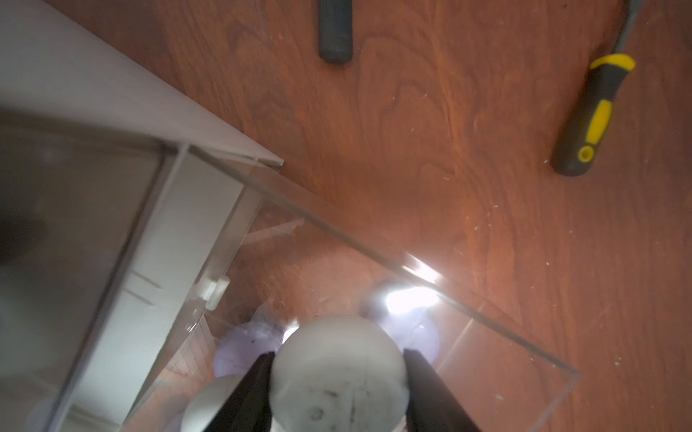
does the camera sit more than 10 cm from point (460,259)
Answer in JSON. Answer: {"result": true}
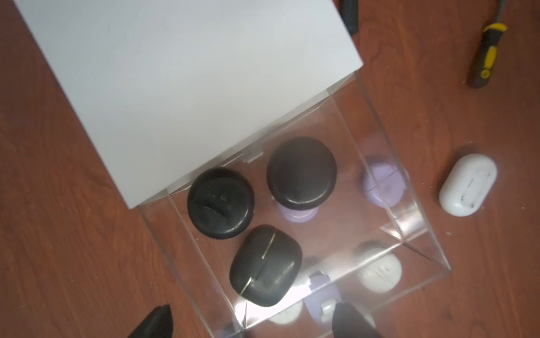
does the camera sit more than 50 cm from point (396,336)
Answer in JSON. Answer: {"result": false}
